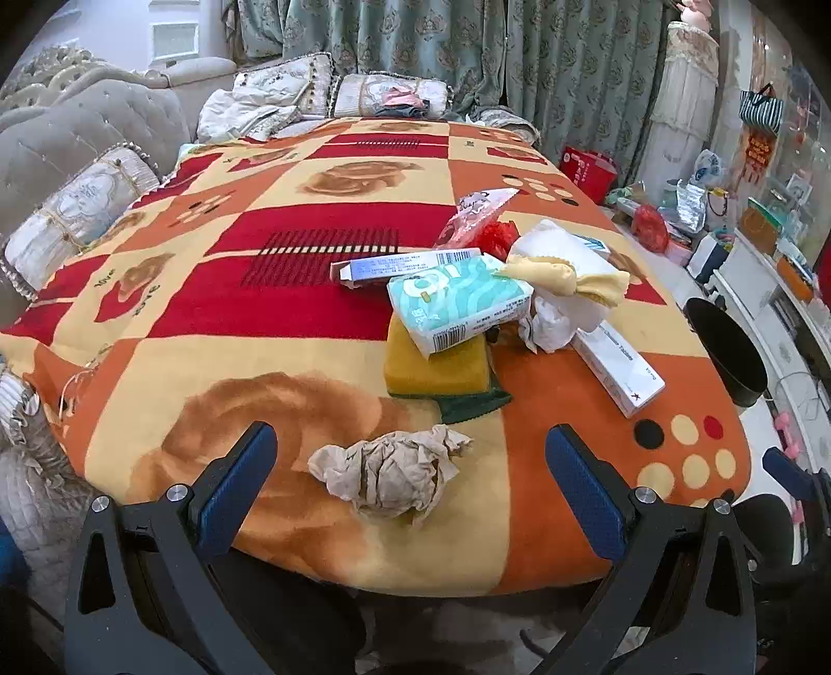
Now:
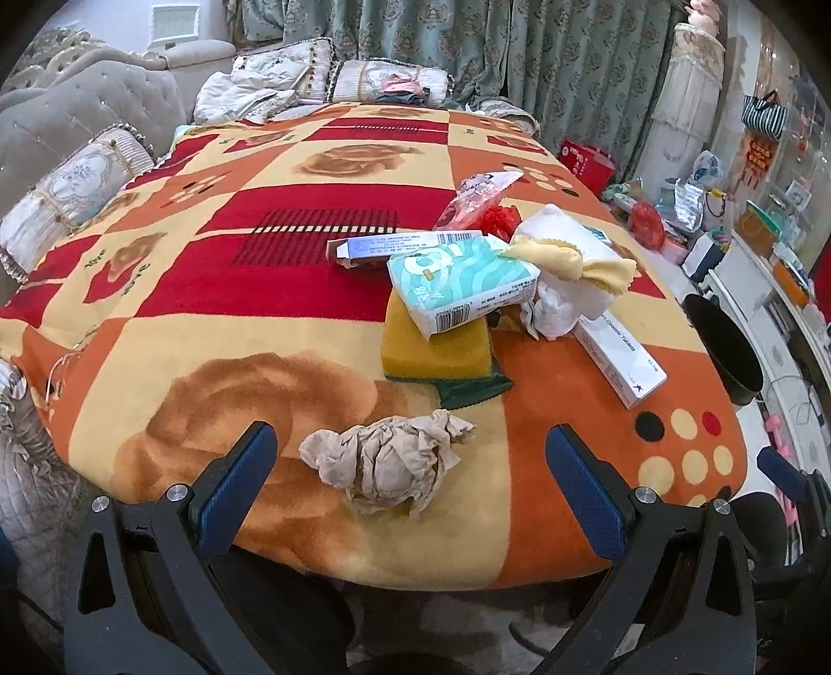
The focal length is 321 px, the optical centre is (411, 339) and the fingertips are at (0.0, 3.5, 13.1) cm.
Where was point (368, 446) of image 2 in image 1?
[372, 459]
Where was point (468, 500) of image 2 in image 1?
[468, 510]
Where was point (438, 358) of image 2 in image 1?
[437, 375]
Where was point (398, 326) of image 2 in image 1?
[399, 345]
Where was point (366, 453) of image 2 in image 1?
[370, 466]
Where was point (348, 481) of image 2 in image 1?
[354, 493]
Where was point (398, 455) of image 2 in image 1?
[399, 468]
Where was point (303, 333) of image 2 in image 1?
[309, 353]
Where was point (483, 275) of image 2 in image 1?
[478, 295]
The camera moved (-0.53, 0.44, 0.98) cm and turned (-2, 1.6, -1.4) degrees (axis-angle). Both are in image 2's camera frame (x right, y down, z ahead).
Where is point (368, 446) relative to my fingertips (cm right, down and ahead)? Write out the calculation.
Same point in image 1: (372, 459)
Lens distortion: small
Corrected for the turn = (372, 459) rotated by (2, -1.6, 1.4) degrees = (361, 446)
Shift in x = 361 - 368 = -7 px, too small to triangulate
Estimated depth ≈ 14.2 cm
Right of the camera ≈ -2.0 cm
Down from the camera ≈ 4.9 cm
From the fingertips = (right, down, depth) - fingertips = (-2.0, 4.9, 14.2) - (0.0, 3.5, 13.1) = (-2.0, 1.4, 1.1) cm
Would the fingertips close on that exact spot? maybe
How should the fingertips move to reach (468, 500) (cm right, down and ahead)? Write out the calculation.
Same point in image 1: (468, 510)
Lens distortion: large, but it has little effect on this depth
Corrected for the turn = (468, 510) rotated by (2, -1.6, 1.4) degrees = (454, 496)
Shift in x = 454 - 468 = -14 px
Pixels from centre = 454 - 411 = 43 px
Depth = (focal length × move right - pixels from centre × move ahead) / shift = (321 × (-0.53) - 43 × 0.98) / (-14) = (-170.13 - 42.14) / (-14) = -212.27 / (-14) = 15.2 cm
Right of the camera ≈ 3.0 cm
Down from the camera ≈ 8.5 cm
From the fingertips = (right, down, depth) - fingertips = (3.0, 8.5, 15.2) - (0.0, 3.5, 13.1) = (3.0, 5.0, 2.1) cm
Would the fingertips close on that exact spot? no
